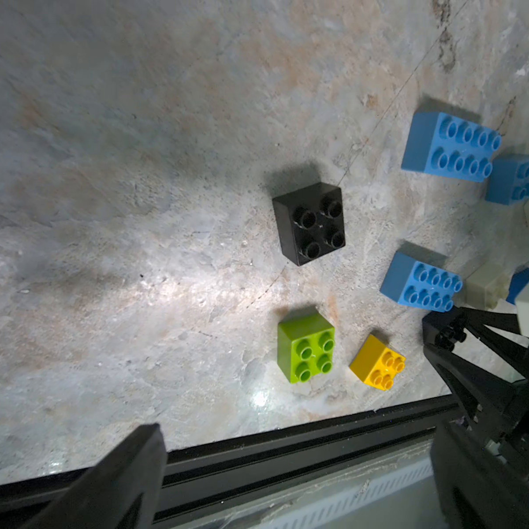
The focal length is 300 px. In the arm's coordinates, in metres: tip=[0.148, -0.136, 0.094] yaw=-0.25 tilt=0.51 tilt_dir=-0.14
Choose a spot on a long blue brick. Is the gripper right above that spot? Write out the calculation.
Long blue brick: pixel (421, 285)
Where the gripper would land: (220, 307)
Error right in the image: about 0.142 m
Error up in the image: about -0.013 m (as if seen from straight overhead; perspective puts the point's pixel above the landing spot)
Image right, in the arm's axes = (cos(yaw), sin(yaw)) = (cos(-0.25), sin(-0.25)) = (0.969, -0.247)
Image up, in the arm's axes = (-sin(yaw), cos(yaw)) = (0.247, 0.969)
Move = error right * image right + error up * image up = 0.142 * (0.969, -0.247) + (-0.013) * (0.247, 0.969) = (0.134, -0.048) m
Goal = tip + move = (0.148, -0.136) + (0.134, -0.048) = (0.282, -0.184) m
Distance to move = sqrt(0.134^2 + (-0.048)^2) = 0.142 m
Lined up (within 0.02 m)? 0.142 >= 0.02, so no
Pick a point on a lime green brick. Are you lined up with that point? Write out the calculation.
Lime green brick: pixel (306, 335)
Where the gripper would land: (220, 307)
Error right in the image: about 0.046 m
Error up in the image: about -0.022 m
Image right, in the arm's axes = (cos(yaw), sin(yaw)) = (cos(-0.25), sin(-0.25)) = (0.969, -0.247)
Image up, in the arm's axes = (-sin(yaw), cos(yaw)) = (0.247, 0.969)
Move = error right * image right + error up * image up = 0.046 * (0.969, -0.247) + (-0.022) * (0.247, 0.969) = (0.039, -0.033) m
Goal = tip + move = (0.148, -0.136) + (0.039, -0.033) = (0.187, -0.169) m
Distance to move = sqrt(0.039^2 + (-0.033)^2) = 0.051 m
Lined up (within 0.02 m)? 0.051 >= 0.02, so no
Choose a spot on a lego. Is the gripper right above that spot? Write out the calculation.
Lego: pixel (450, 147)
Where the gripper would land: (220, 307)
Error right in the image: about 0.145 m
Error up in the image: about 0.075 m
Image right, in the arm's axes = (cos(yaw), sin(yaw)) = (cos(-0.25), sin(-0.25)) = (0.969, -0.247)
Image up, in the arm's axes = (-sin(yaw), cos(yaw)) = (0.247, 0.969)
Move = error right * image right + error up * image up = 0.145 * (0.969, -0.247) + 0.075 * (0.247, 0.969) = (0.159, 0.037) m
Goal = tip + move = (0.148, -0.136) + (0.159, 0.037) = (0.307, -0.099) m
Distance to move = sqrt(0.159^2 + 0.037^2) = 0.163 m
Lined up (within 0.02 m)? 0.163 >= 0.02, so no
